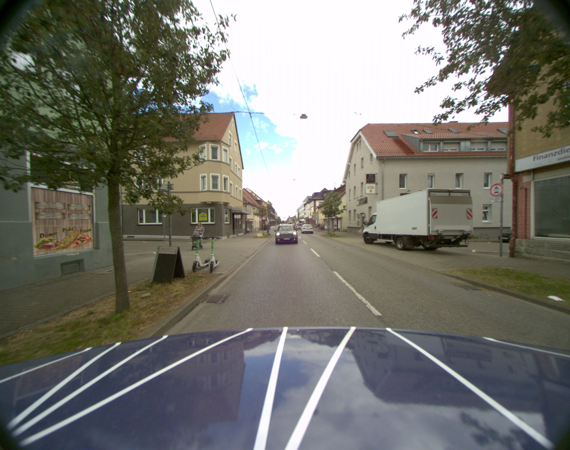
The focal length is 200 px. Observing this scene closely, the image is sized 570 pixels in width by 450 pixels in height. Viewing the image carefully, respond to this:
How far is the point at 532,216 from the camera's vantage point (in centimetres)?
761

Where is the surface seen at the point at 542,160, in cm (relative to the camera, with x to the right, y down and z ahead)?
(898, -233, 702)

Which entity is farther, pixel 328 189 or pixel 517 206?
pixel 328 189

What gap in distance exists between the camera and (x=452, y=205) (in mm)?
8997

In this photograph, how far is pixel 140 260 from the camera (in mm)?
9570

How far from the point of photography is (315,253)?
36.4 feet

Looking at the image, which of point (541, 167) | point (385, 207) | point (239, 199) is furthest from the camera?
point (239, 199)

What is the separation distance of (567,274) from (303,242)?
13943 mm

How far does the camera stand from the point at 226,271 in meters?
7.36

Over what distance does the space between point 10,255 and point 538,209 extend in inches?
642

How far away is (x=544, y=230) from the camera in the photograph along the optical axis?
24.0 ft

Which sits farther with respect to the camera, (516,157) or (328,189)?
(328,189)

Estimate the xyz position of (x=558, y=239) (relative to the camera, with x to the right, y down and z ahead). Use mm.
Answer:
(9541, 443, 7011)

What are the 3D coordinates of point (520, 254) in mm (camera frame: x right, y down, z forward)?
(9294, 1081, 7946)

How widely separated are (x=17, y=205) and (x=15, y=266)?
1.47 m

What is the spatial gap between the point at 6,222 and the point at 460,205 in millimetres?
15083

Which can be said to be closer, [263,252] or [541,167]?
[541,167]

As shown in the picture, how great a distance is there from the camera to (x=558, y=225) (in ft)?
22.8

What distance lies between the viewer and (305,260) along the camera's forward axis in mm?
9295

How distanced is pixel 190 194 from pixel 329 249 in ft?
49.7

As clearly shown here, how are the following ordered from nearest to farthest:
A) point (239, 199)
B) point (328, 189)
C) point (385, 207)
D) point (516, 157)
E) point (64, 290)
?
point (64, 290), point (516, 157), point (385, 207), point (239, 199), point (328, 189)

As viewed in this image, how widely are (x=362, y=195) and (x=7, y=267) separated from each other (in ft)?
85.9

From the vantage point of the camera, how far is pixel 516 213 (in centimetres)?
812
